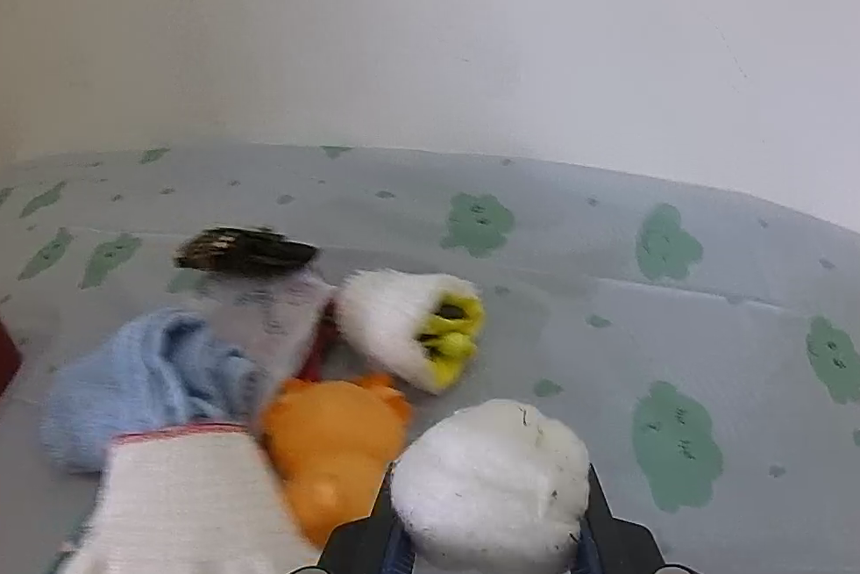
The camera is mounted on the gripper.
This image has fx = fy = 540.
If both were the same real size, which would look bigger in the photo: the orange toy at x=335, y=439 or the white ball at x=491, y=490?
1: the orange toy 2: the white ball
2

Was the camera aimed too far left to have the white waffle-knit cloth at x=194, y=530 centred?
1: yes 2: no
2

Would a hand coming straight in from the left edge of the frame pass the orange toy at x=335, y=439's horizontal position before reaching the white ball at x=491, y=490's?
1: no 2: yes
2

Moving at the same steady speed straight from the camera, which could the gripper reach last, the white ball at x=491, y=490 or the orange toy at x=335, y=439?
1: the white ball 2: the orange toy
2

Which edge of the image, right or left, should be trimmed inward to remove the white ball at x=491, y=490 while keeping the orange toy at x=335, y=439?
1: left 2: right
2

